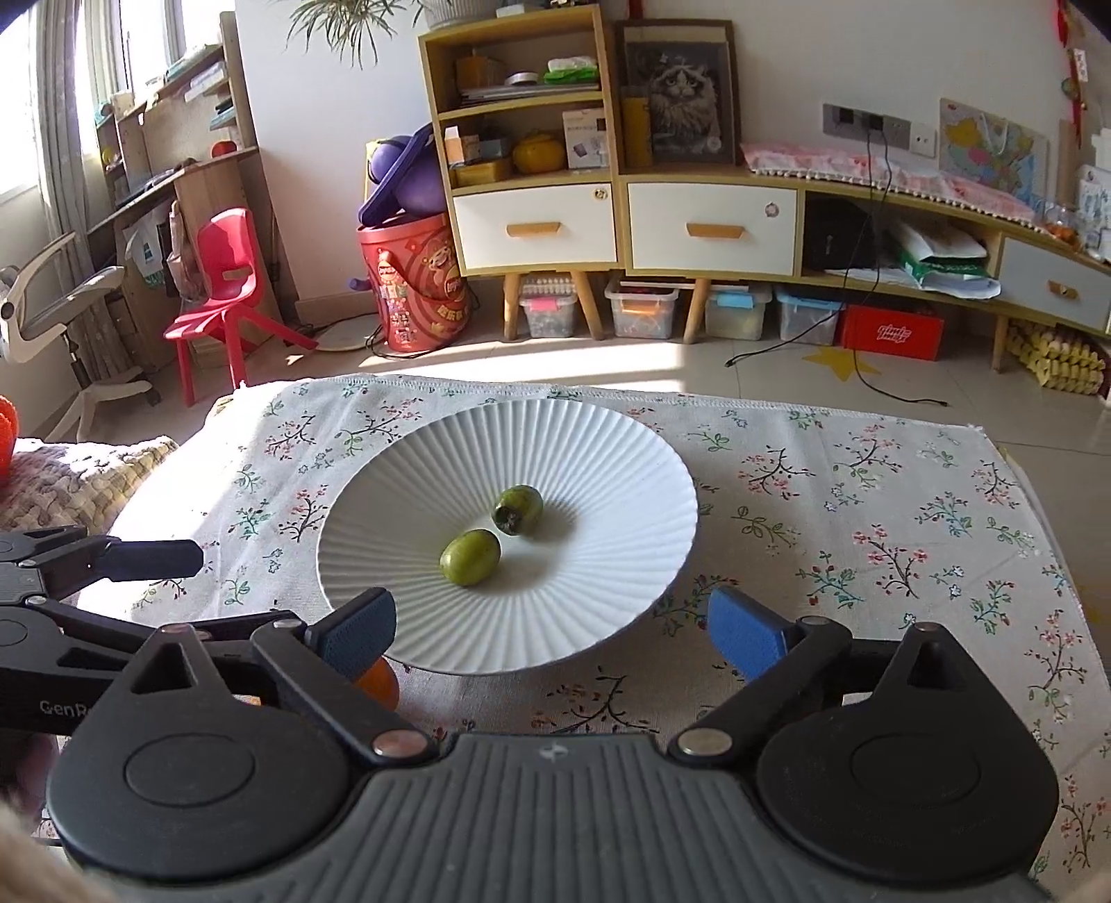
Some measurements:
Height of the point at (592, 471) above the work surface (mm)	24
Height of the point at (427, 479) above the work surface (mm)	22
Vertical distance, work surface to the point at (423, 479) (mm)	22
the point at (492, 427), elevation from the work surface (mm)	31
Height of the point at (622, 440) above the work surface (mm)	37
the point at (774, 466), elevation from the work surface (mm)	0
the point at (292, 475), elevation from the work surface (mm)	0
